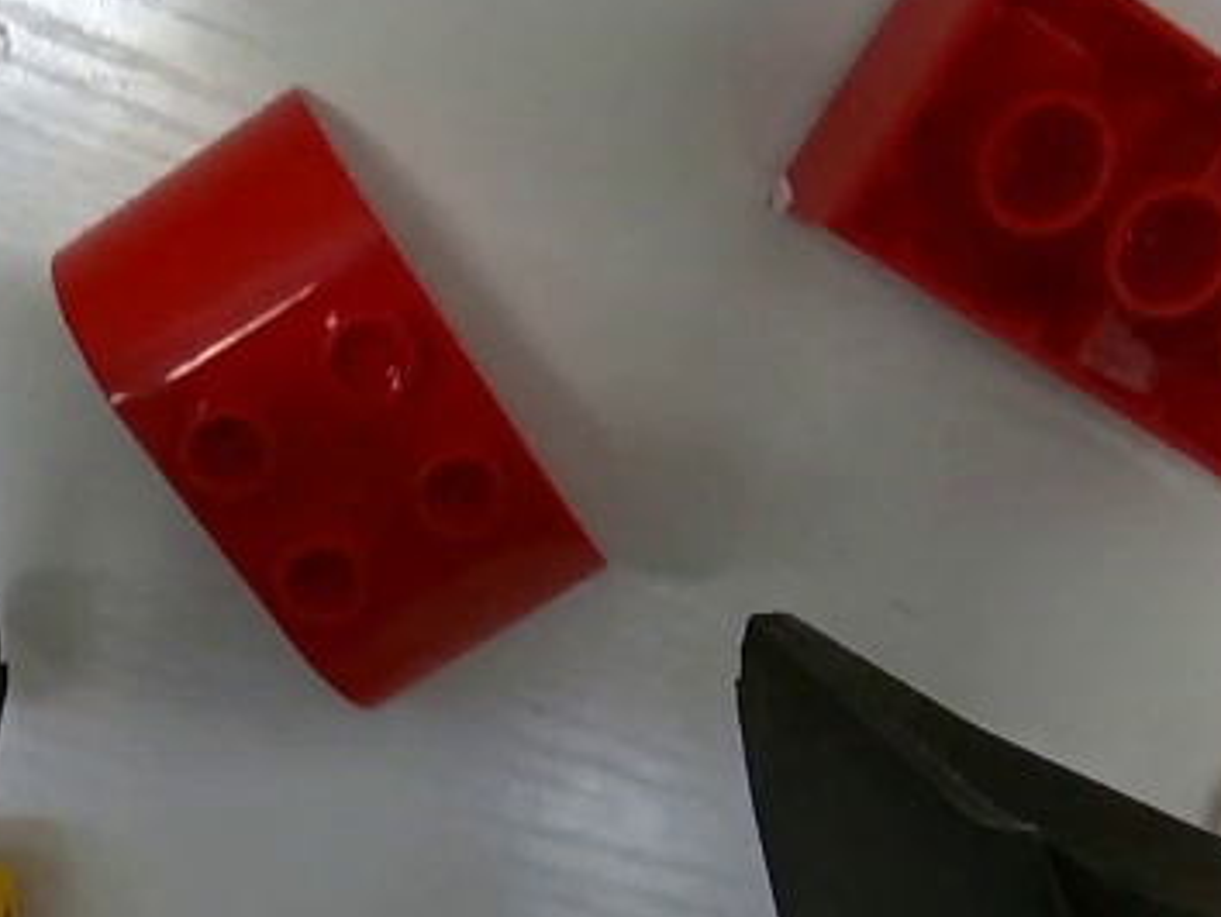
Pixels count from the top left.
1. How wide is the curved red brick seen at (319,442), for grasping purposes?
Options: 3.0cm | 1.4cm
3.0cm
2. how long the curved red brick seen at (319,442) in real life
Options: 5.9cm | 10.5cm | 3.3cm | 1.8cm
5.9cm
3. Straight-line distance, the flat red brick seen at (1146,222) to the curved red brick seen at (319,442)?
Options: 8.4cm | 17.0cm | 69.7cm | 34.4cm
8.4cm
